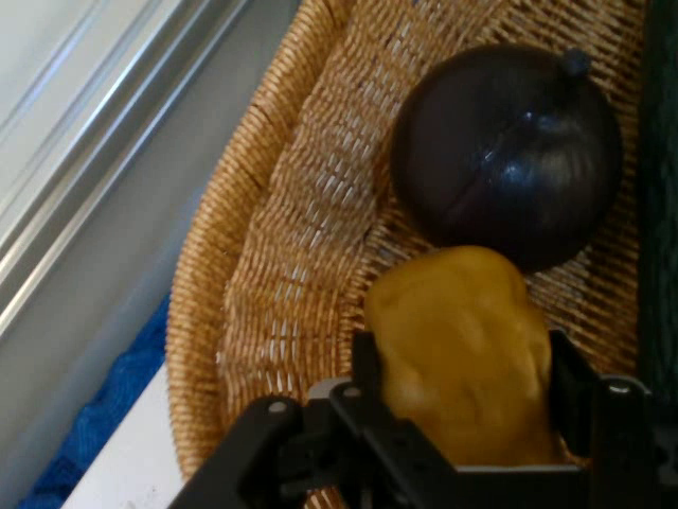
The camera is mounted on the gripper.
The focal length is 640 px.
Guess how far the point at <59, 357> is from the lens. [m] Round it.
~0.50 m
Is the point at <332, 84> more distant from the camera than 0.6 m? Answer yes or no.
no
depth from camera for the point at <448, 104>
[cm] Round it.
~21 cm
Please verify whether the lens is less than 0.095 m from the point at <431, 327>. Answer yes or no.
no
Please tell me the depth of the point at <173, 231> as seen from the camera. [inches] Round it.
~20 in
